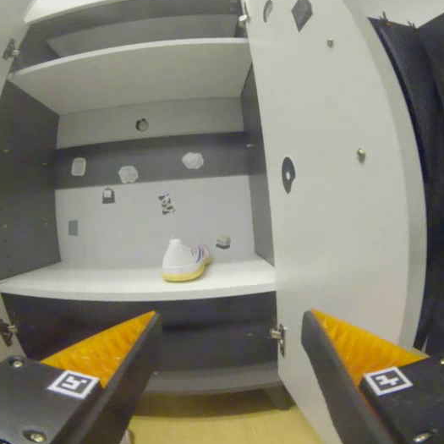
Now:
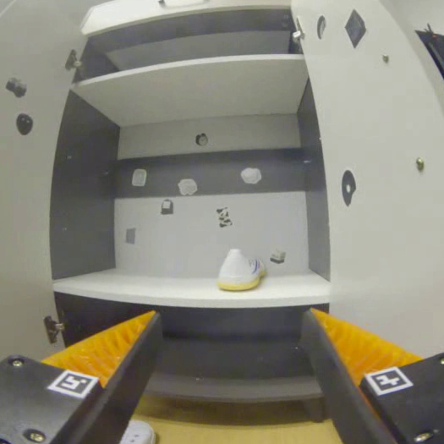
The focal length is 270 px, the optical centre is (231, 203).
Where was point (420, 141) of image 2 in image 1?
[363, 128]
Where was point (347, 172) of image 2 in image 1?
[286, 159]
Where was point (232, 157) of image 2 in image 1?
[173, 142]
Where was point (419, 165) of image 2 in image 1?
[360, 156]
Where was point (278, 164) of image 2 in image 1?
[221, 148]
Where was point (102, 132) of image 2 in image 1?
[40, 121]
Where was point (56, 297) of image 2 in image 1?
[4, 298]
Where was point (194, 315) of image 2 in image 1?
[144, 306]
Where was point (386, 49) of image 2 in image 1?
[331, 33]
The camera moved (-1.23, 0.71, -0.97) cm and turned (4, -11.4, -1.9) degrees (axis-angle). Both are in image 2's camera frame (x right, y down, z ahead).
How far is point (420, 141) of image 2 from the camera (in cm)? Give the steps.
Match in image 1: (363, 128)
Lens distortion: too large to triangulate
Depth by eye ≈ 14.5 cm
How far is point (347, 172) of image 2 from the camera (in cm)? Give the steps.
Match in image 1: (286, 159)
Lens distortion: too large to triangulate
Depth by eye ≈ 29.4 cm
